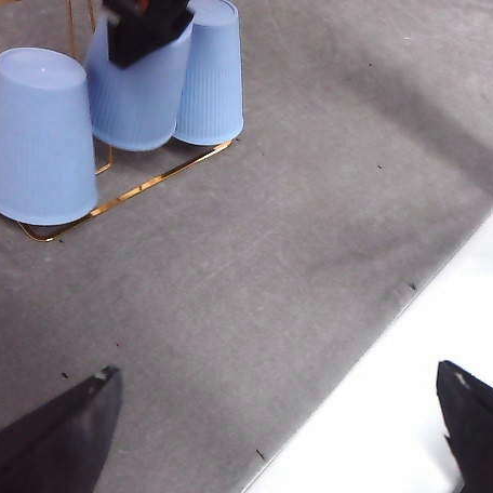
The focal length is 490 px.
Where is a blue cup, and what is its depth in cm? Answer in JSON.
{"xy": [40, 151], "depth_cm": 34.0}
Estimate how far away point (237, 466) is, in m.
0.363
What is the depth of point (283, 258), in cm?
47.3
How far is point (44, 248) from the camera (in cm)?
42.4
